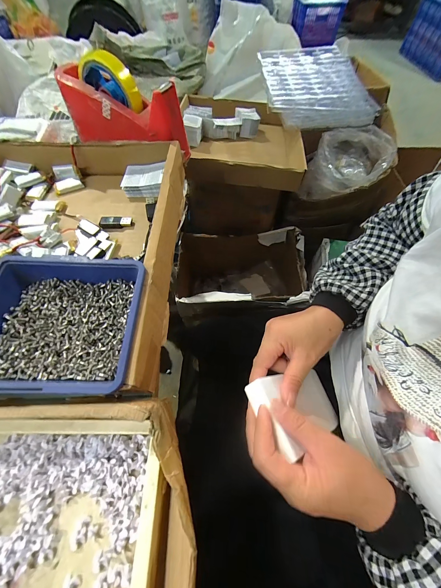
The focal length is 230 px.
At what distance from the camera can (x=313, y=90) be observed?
2.002 feet

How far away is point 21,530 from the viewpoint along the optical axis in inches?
6.54

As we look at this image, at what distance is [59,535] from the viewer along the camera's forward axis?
0.552 ft

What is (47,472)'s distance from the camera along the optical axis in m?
0.180

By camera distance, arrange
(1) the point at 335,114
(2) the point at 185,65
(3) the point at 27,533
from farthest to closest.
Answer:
(2) the point at 185,65 > (1) the point at 335,114 > (3) the point at 27,533

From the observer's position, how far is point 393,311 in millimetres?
203

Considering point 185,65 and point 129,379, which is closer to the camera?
point 129,379

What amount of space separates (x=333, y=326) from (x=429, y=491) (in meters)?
0.141

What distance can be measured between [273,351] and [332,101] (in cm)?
71.3

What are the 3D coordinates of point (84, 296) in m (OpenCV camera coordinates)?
(-0.141, 0.003, 0.237)

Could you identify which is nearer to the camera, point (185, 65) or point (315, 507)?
point (315, 507)

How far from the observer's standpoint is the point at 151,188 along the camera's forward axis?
342 mm

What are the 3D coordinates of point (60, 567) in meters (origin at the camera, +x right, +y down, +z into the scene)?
(-0.112, 0.192, 0.160)

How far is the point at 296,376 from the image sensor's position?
0.234 metres

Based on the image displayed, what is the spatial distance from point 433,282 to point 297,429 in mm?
169

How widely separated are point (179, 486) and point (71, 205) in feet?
1.274

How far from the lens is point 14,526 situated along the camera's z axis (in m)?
0.169

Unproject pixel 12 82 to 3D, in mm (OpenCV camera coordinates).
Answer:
(-1105, -1125, 1211)

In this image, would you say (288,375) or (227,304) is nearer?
(288,375)

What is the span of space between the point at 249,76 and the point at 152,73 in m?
0.456

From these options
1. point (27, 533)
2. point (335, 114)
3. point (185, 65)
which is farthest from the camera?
point (185, 65)

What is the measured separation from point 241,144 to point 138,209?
0.552 meters

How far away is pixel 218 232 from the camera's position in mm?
939
